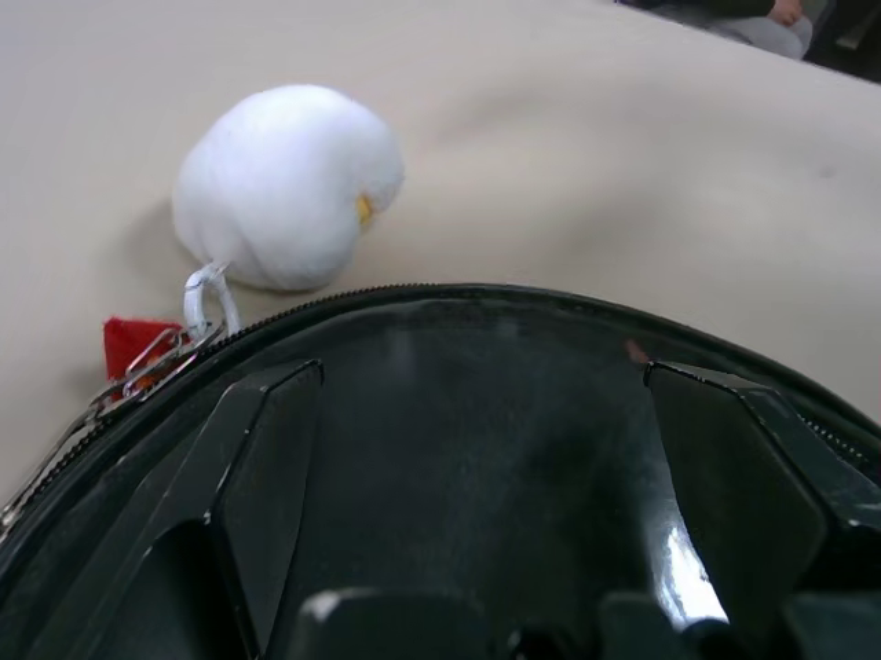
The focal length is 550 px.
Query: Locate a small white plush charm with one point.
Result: (285, 186)
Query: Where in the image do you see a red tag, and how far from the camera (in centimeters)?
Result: (139, 341), 12.0 cm
